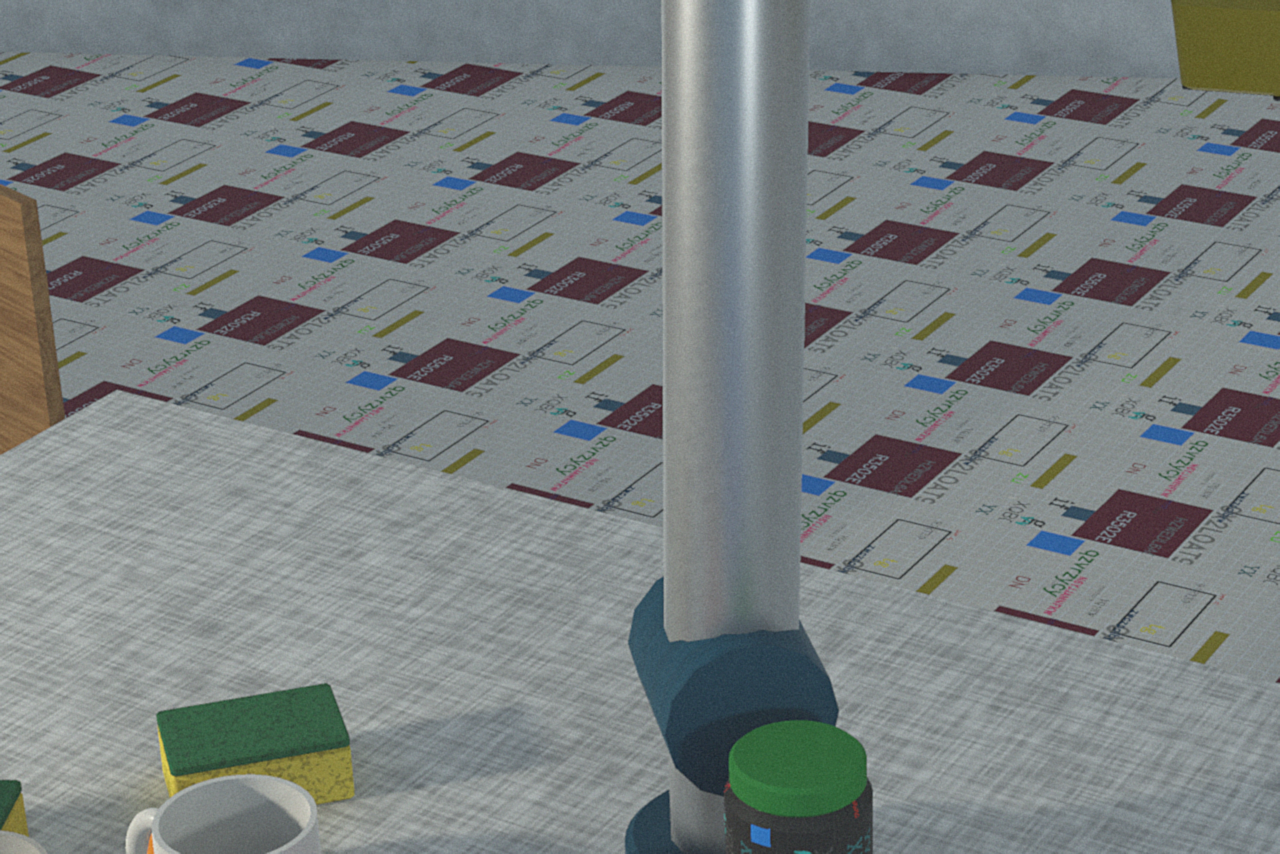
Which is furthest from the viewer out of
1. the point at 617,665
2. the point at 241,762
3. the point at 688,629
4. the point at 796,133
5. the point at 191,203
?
the point at 191,203

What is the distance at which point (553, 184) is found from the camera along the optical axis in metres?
4.197

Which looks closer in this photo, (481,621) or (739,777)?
(739,777)

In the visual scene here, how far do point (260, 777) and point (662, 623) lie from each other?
0.660ft

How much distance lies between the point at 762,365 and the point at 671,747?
0.617ft

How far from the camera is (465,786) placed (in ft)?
5.116

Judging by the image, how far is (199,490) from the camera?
6.197 ft

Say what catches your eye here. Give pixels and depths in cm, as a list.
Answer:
- sponge (261, 741): 153.4 cm

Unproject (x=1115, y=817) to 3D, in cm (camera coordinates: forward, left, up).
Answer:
(151.0, -24.2, -19.9)

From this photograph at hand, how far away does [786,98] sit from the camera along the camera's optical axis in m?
1.266

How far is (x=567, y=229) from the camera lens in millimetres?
4038

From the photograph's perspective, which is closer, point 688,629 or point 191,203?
point 688,629

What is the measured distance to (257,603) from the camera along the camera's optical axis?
5.740 feet

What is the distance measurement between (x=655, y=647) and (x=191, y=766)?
0.895 feet

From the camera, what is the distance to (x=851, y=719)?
1.607 meters

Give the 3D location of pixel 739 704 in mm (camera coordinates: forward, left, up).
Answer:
(1367, -46, -128)

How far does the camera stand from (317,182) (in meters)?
4.238

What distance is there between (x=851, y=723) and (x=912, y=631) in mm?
107
